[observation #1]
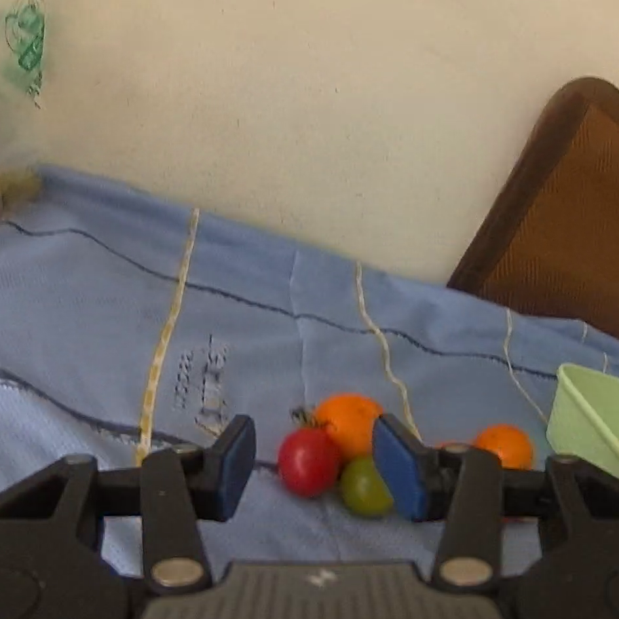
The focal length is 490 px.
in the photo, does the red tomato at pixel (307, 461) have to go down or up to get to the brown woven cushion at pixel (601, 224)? up
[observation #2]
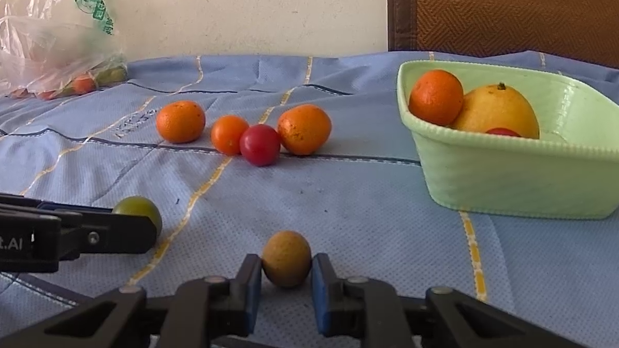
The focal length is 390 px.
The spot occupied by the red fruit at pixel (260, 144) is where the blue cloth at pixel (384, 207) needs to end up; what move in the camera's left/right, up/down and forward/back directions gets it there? 3 inches left, 1 inch up, 2 inches forward
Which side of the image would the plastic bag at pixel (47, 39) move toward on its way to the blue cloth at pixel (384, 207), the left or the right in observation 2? right
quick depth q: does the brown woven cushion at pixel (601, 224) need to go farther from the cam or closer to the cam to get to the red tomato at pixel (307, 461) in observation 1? closer
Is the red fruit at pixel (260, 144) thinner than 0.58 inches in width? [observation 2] no
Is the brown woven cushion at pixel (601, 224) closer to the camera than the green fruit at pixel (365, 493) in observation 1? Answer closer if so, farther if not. farther
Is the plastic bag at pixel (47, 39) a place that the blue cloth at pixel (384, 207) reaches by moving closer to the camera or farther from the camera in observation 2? farther
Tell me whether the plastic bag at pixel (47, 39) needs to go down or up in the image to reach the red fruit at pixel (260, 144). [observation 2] down
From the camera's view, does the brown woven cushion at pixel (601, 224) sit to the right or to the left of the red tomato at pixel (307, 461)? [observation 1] right
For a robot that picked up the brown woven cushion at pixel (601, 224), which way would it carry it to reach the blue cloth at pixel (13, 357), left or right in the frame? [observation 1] left
